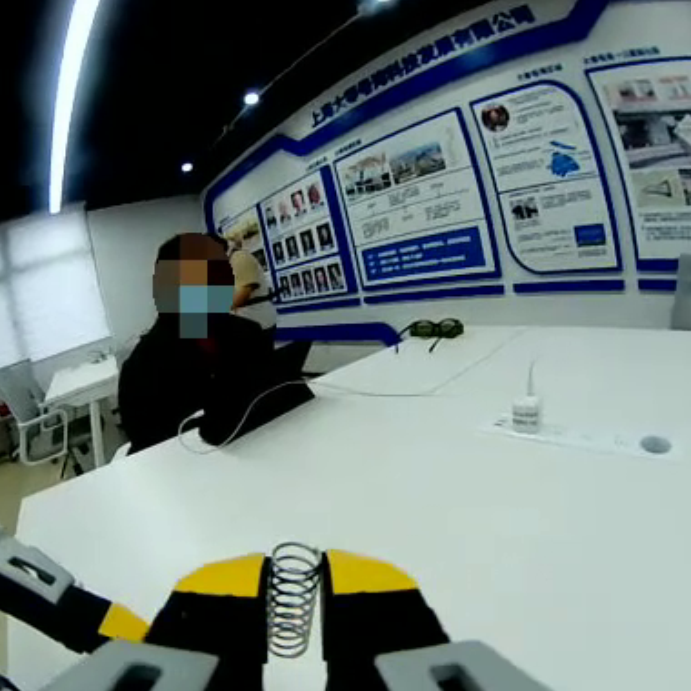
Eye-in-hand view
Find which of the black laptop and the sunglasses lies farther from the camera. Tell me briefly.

The sunglasses is the more distant one.

